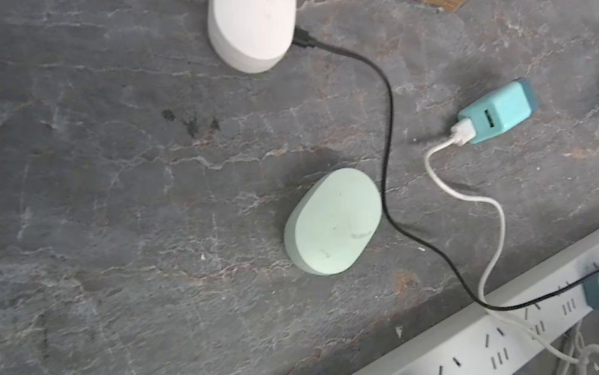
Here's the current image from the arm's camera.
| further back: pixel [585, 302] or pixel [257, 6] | pixel [585, 302] |
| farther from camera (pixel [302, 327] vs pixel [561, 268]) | pixel [561, 268] |
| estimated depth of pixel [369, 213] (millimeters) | 231 |
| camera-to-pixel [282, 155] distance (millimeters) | 245 |
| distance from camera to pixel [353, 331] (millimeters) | 242 |
